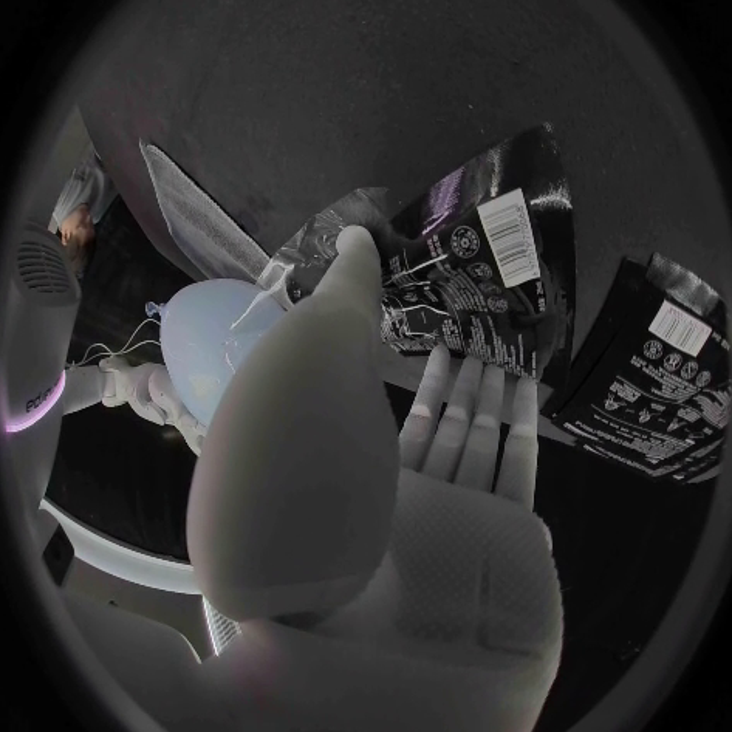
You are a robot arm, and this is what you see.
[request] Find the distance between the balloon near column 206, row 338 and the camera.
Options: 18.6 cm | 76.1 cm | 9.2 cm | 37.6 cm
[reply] 18.6 cm
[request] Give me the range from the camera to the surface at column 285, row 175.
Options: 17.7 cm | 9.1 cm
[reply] 9.1 cm
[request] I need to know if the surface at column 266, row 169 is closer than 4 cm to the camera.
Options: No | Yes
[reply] No
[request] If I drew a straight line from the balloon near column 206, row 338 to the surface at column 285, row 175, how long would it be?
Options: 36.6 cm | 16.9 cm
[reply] 16.9 cm
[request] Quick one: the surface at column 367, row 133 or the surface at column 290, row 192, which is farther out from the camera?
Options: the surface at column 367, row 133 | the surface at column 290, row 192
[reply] the surface at column 290, row 192
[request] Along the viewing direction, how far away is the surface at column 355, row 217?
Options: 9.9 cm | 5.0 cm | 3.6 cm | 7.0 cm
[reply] 9.9 cm
